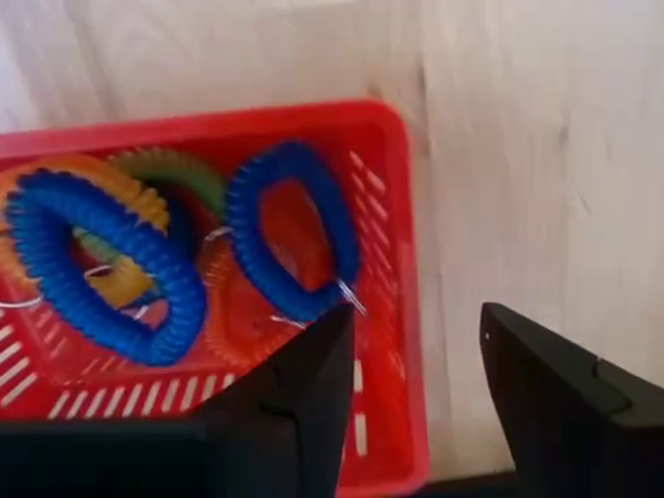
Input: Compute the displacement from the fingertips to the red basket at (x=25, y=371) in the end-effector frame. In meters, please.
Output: 0.140 m to the left; 0.043 m down; 0.039 m forward
